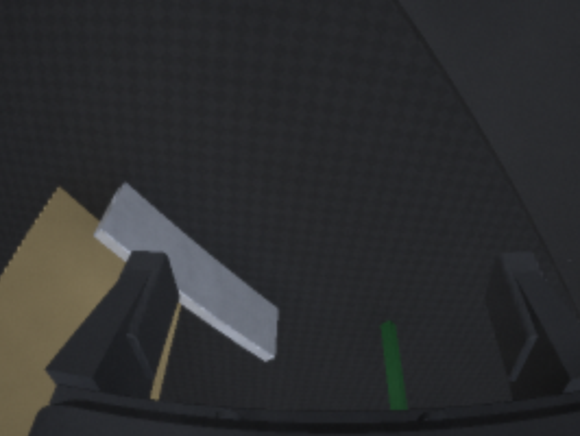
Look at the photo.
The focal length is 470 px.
**Question:** I want to know how far pixel (548,166) is from the camera.
(A) 5.4 cm (B) 10.1 cm (C) 2.9 cm (D) 18.7 cm
**Answer:** (D) 18.7 cm

**Question:** Which one's further back, pixel (339,319) or pixel (62,62)?
(A) pixel (339,319) (B) pixel (62,62)
**Answer:** (A) pixel (339,319)

**Question:** Nearer to camera: pixel (278,107), or pixel (537,251)?
(A) pixel (537,251) (B) pixel (278,107)
**Answer:** (B) pixel (278,107)

